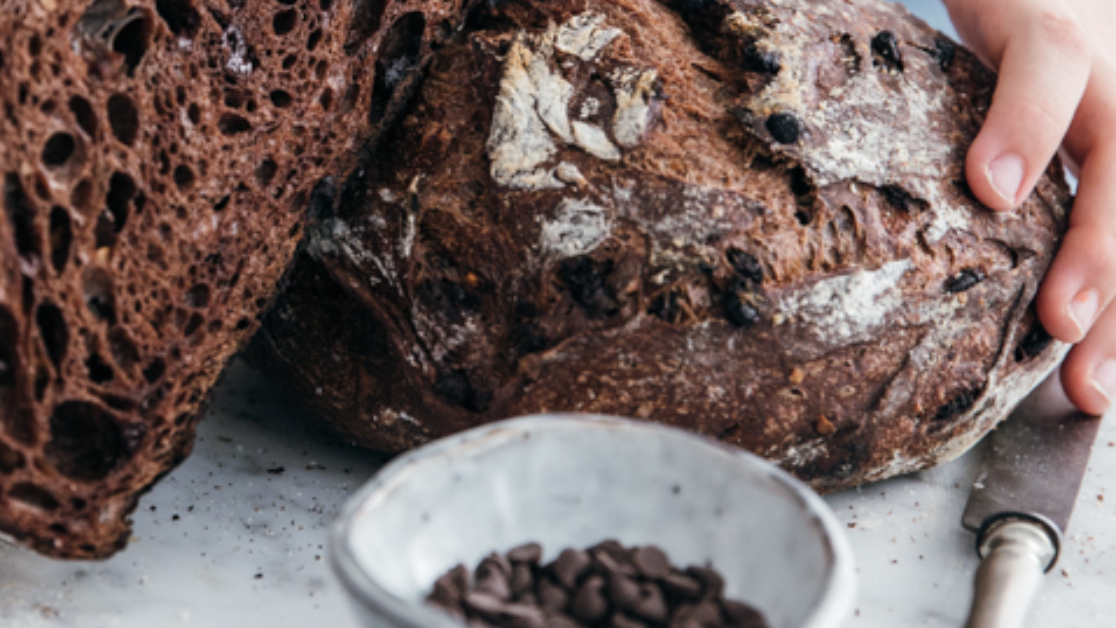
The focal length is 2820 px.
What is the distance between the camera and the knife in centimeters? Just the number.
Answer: 52.0
